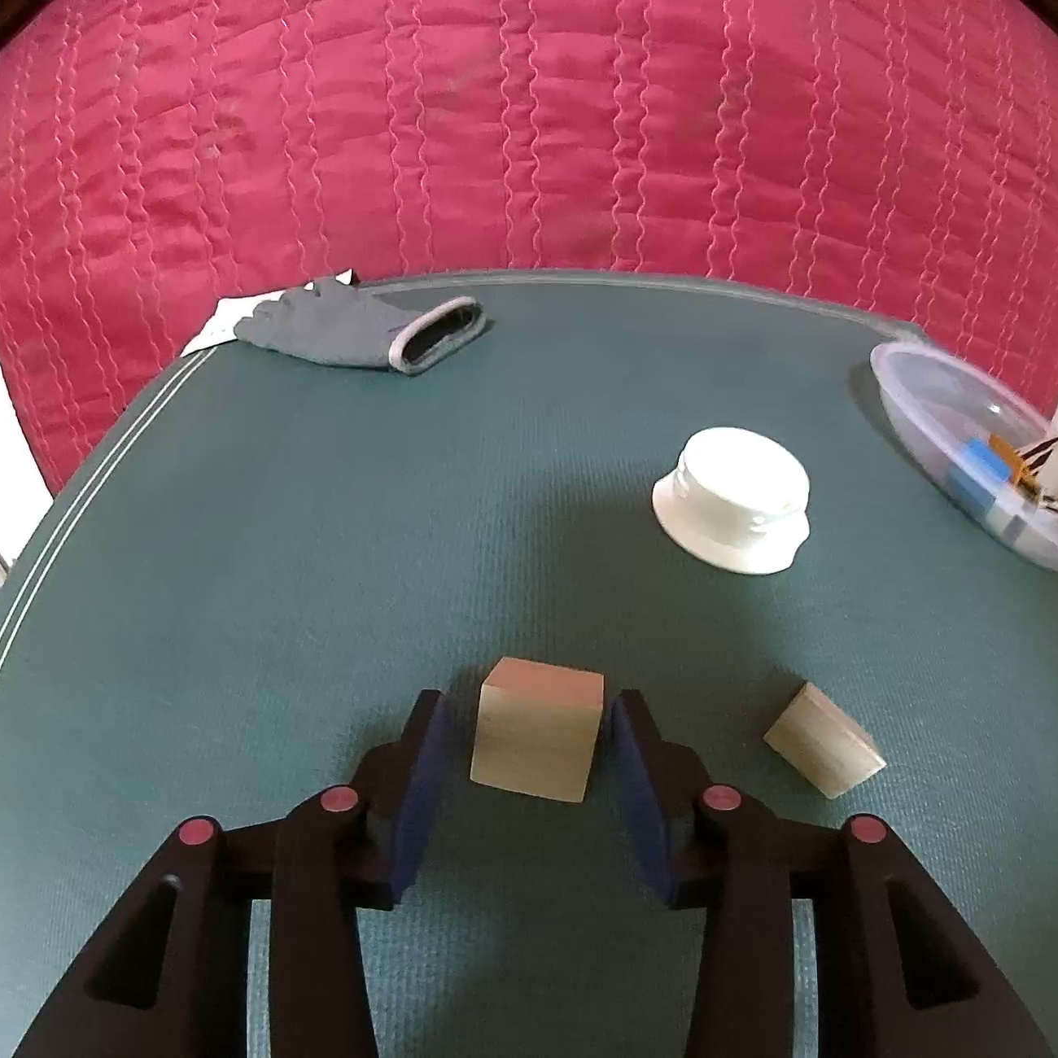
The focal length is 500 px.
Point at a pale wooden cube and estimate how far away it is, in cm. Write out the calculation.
Pixel: (538, 714)
Endpoints: (478, 718), (595, 740)
Span in pixels = √((595 - 478)² + (740 - 718)²) = 119 px
Physical span ≈ 2.8 cm
Distance = focal length · physical span / span in pixels = 500 · 2.8 / 119 = 11.8 cm
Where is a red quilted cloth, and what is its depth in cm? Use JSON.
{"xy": [267, 192], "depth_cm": 31.4}
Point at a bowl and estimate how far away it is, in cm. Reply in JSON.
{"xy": [945, 409], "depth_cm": 26.3}
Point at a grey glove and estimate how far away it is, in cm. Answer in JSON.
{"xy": [338, 325], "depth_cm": 27.8}
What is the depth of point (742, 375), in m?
0.270
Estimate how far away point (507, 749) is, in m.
0.115
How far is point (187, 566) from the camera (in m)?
0.166
